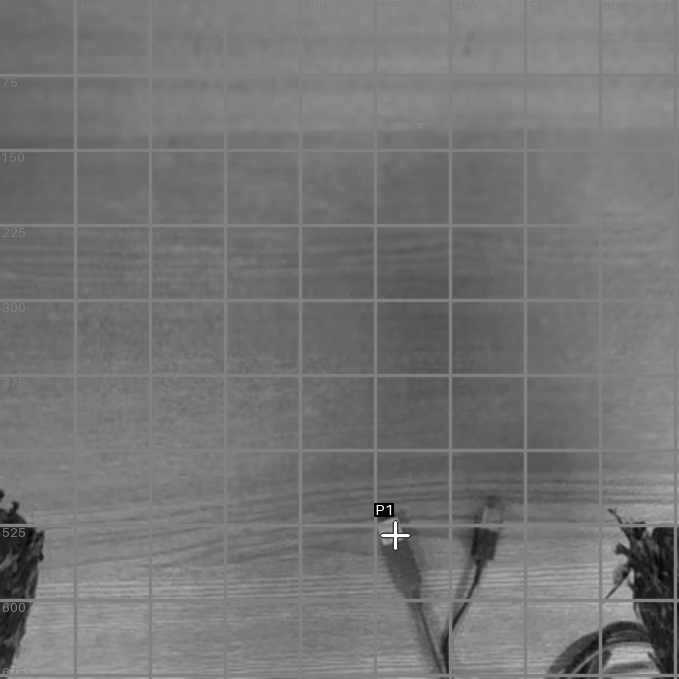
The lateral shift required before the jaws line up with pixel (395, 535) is 2.5 centimeters to the right.
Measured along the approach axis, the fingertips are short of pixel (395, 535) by 19.8 centimeters.
